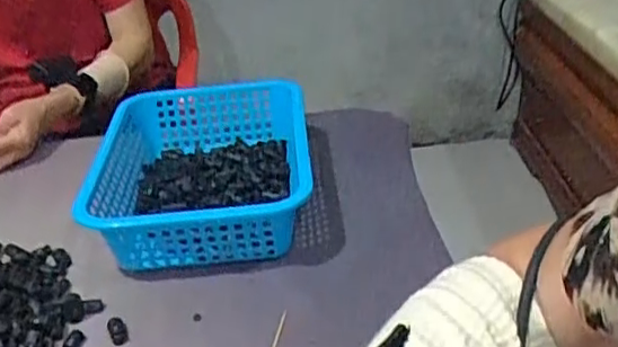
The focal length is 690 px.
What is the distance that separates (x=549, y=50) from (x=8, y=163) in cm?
125.3

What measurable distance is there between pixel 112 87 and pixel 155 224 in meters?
0.506

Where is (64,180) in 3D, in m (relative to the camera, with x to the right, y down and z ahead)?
(-0.326, 0.010, 0.927)

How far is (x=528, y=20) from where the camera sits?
61.79 inches

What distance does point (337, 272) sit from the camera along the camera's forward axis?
27.15 inches

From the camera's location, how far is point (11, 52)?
103.2 cm

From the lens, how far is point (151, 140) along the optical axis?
2.798ft

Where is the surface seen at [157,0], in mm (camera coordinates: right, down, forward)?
(-245, -280, 1125)

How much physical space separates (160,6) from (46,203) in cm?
40.6

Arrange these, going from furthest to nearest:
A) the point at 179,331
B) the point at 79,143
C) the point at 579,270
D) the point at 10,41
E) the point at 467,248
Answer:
the point at 467,248 → the point at 10,41 → the point at 79,143 → the point at 179,331 → the point at 579,270

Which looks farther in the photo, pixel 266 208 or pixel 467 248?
pixel 467 248

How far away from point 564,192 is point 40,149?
1443 mm

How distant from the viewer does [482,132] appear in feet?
6.542

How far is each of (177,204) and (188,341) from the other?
19.5 cm

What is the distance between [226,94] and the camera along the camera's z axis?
0.858 m

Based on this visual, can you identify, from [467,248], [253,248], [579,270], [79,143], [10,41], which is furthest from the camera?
[467,248]

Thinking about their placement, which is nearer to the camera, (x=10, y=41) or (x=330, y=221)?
(x=330, y=221)

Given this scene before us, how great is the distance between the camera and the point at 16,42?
104.5 cm

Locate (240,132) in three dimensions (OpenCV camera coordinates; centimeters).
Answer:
(-8.7, -5.2, 88.1)

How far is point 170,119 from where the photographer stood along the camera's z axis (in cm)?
86.7

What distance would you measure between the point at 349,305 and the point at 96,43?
2.045 ft

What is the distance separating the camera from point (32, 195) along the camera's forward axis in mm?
880
